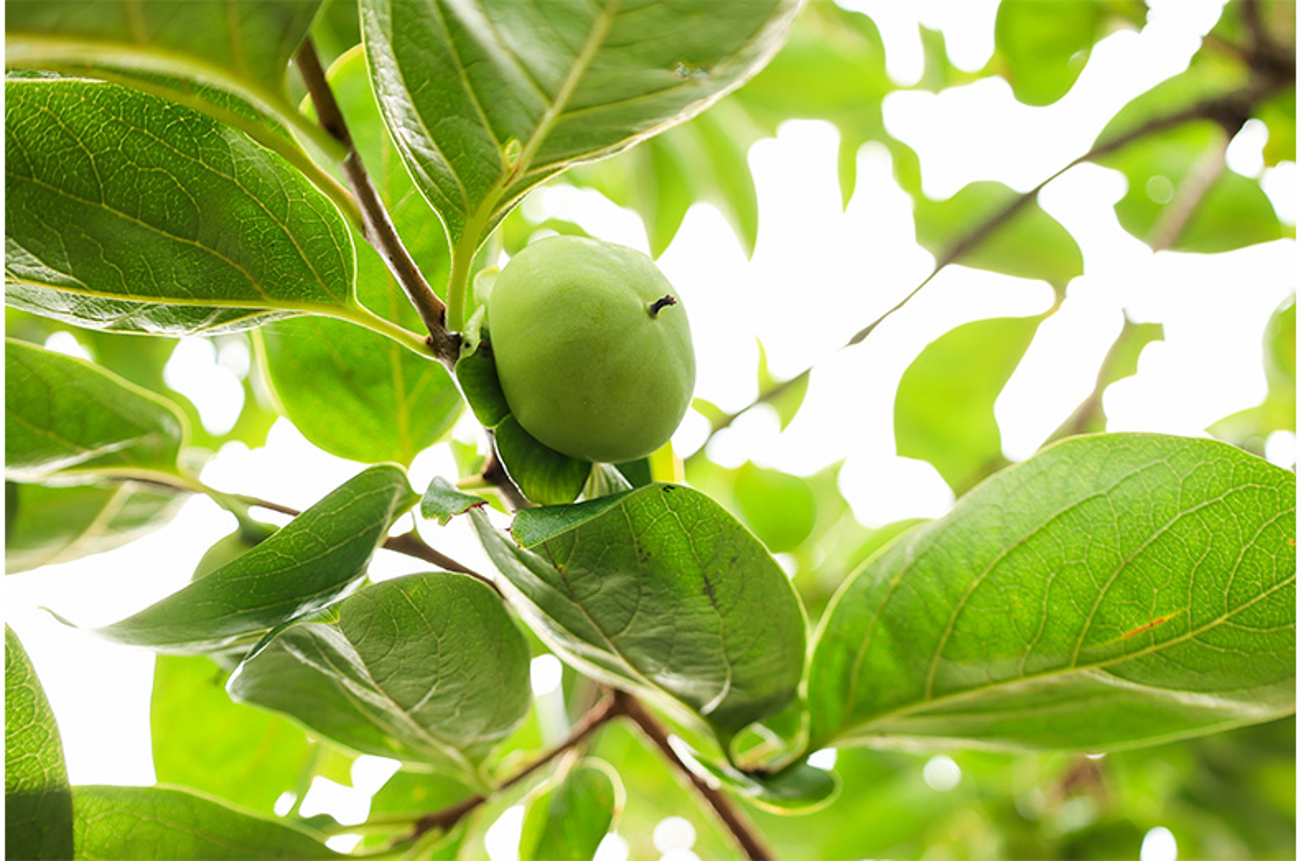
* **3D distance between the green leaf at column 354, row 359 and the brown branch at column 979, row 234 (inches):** 11
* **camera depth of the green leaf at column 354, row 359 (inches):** 12
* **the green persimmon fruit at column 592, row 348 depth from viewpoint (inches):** 10
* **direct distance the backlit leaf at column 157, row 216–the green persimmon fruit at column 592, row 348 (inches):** 3
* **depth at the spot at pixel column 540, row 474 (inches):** 10
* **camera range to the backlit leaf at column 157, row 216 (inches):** 10
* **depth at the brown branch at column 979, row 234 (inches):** 20
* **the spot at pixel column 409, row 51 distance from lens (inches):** 9
